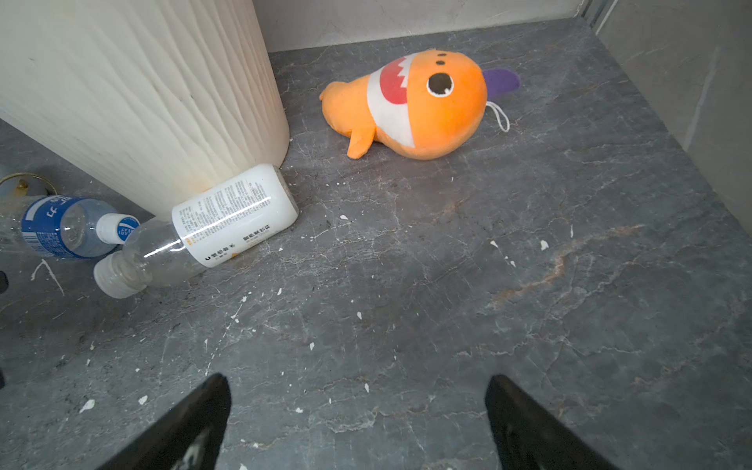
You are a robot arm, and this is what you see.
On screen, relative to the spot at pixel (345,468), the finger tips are higher.
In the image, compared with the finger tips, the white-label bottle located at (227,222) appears higher.
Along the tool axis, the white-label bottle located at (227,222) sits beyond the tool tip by 162 millimeters.
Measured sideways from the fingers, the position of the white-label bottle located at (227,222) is 118 millimeters left.
